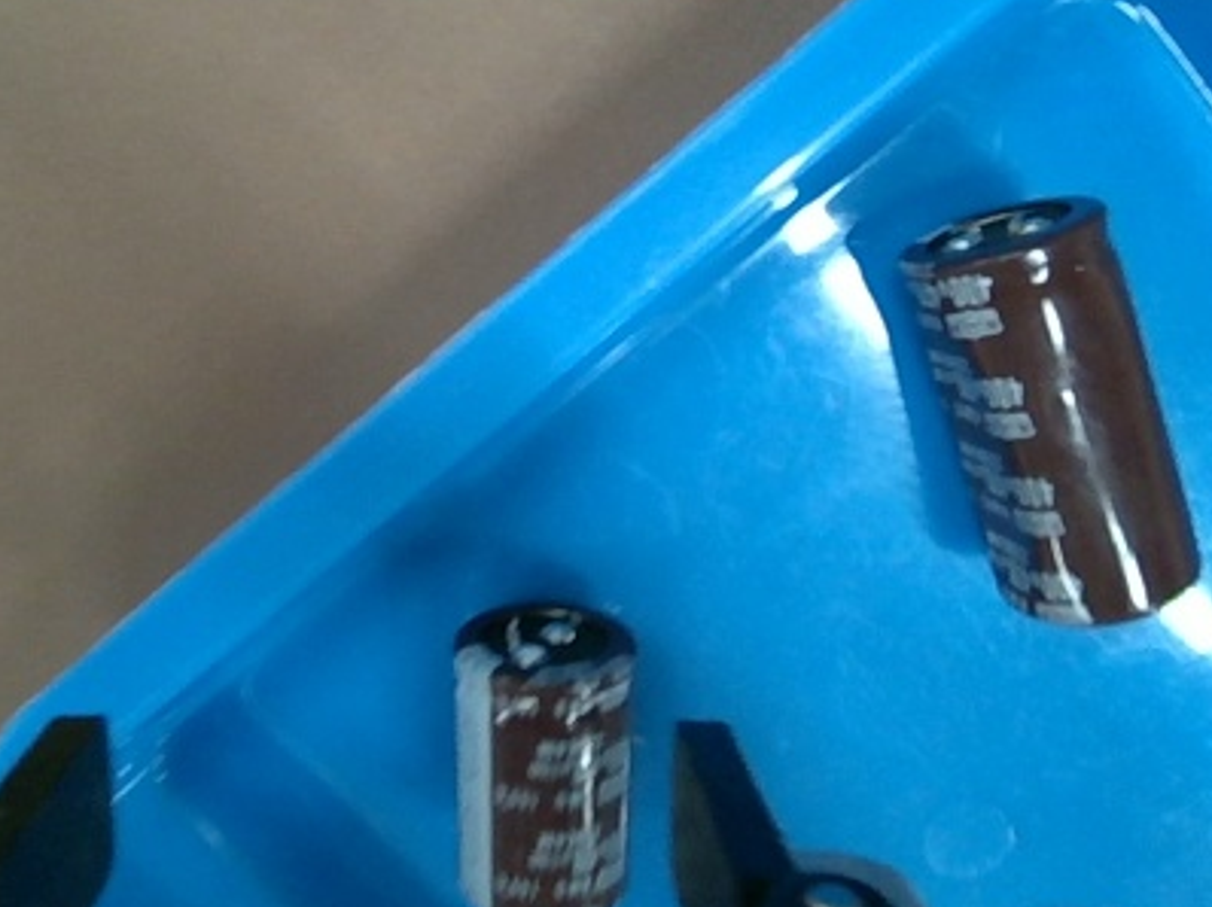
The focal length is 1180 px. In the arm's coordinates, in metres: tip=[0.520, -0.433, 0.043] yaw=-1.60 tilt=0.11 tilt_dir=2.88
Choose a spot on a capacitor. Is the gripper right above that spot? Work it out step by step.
Capacitor: pixel (543, 759)
Going straight down, the gripper lands at: (412, 650)
Error right in the image: about 0.022 m
Error up in the image: about -0.006 m
Image right, in the arm's axes = (cos(yaw), sin(yaw)) = (cos(-1.60), sin(-1.60)) = (-0.029, -1.000)
Image up, in the arm's axes = (-sin(yaw), cos(yaw)) = (1.000, -0.029)
Move = error right * image right + error up * image up = 0.022 * (-0.029, -1.000) + (-0.006) * (1.000, -0.029) = (-0.007, -0.022) m
Goal = tip + move = (0.520, -0.433) + (-0.007, -0.022) = (0.513, -0.455) m
Length of the move = sqrt((-0.007)^2 + (-0.022)^2) = 0.023 m
Lined up (within 0.02 m)? 0.023 >= 0.02, so no
